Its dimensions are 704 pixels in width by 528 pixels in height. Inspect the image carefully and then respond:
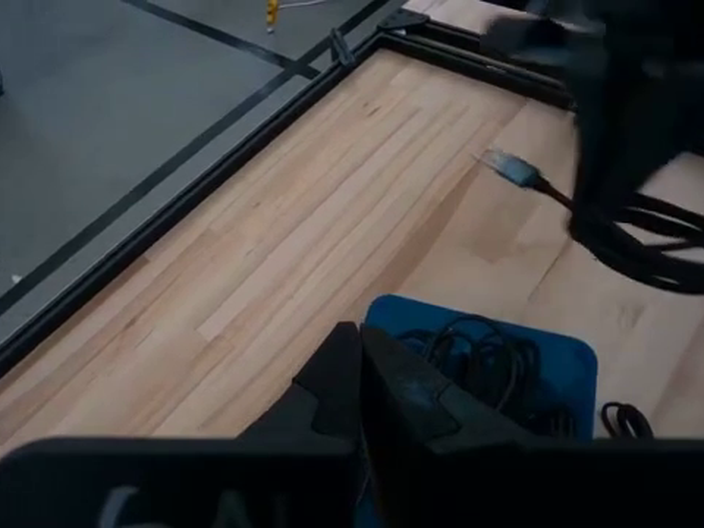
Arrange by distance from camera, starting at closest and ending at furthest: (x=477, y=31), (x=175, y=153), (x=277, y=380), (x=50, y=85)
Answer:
(x=277, y=380)
(x=477, y=31)
(x=175, y=153)
(x=50, y=85)

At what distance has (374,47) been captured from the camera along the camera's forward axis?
29.71 inches

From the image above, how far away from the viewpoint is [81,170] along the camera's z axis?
72.82 inches

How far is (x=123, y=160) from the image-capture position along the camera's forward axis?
1870 mm

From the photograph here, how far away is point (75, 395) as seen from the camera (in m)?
0.462

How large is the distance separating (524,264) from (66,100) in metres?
2.325

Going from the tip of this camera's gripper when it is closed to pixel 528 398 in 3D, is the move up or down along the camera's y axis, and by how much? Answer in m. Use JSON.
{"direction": "down", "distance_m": 0.089}

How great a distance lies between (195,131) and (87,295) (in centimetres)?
158.3

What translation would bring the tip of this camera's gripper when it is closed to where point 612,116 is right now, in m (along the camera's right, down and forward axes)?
(0.130, -0.095, 0.140)

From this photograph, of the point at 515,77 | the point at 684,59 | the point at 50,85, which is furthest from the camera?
the point at 50,85

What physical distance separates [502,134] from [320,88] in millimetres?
266

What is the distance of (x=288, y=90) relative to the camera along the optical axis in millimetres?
2070

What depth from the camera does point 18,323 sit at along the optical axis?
49.4 cm

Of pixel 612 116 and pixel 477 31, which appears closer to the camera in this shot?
pixel 612 116

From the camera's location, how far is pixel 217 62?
2216 millimetres

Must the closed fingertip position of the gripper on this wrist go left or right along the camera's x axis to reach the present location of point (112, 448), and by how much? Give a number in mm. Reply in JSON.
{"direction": "left", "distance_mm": 21}

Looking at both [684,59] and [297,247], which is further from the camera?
[297,247]

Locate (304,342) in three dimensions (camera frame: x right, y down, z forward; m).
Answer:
(-0.049, 0.080, 0.483)

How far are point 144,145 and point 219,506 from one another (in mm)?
2127

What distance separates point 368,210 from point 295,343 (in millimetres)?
190

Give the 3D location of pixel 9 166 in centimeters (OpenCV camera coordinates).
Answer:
(-144.1, -41.1, 188.7)

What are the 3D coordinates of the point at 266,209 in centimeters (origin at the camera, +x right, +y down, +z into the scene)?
(-10.8, -6.8, 58.6)

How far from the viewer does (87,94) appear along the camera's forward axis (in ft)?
6.974

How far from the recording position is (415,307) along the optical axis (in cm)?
42.9

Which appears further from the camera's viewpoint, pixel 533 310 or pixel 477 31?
pixel 477 31

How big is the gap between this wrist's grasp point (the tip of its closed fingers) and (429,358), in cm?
32.8

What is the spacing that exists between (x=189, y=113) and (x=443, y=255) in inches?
71.12
